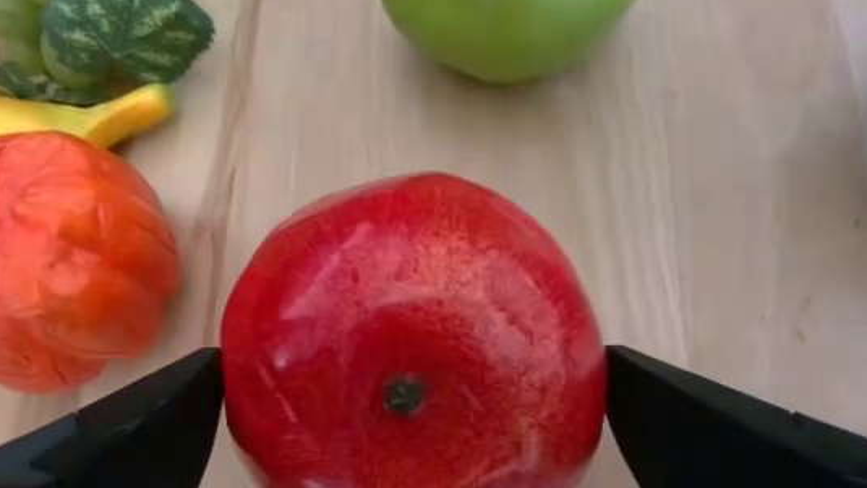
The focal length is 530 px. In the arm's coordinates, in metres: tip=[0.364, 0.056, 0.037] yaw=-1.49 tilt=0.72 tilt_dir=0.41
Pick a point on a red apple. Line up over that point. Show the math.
Red apple: pixel (412, 367)
Where the gripper would land: (409, 366)
Gap right in the image ~ 0.006 m
Gap up in the image ~ -0.003 m
Image right, in the arm's axes = (cos(yaw), sin(yaw)) = (cos(-1.49), sin(-1.49)) = (0.081, -0.997)
Image up, in the arm's axes = (-sin(yaw), cos(yaw)) = (0.997, 0.081)
Move = gap right * image right + gap up * image up = 0.006 * (0.081, -0.997) + (-0.003) * (0.997, 0.081) = (-0.003, -0.006) m
Target = tip + move = (0.364, 0.056) + (-0.003, -0.006) = (0.361, 0.050) m
Distance to move = sqrt((-0.003)**2 + (-0.006)**2) = 0.007 m
Lined up before moving (within 0.02 m)? 0.007 < 0.02, so yes
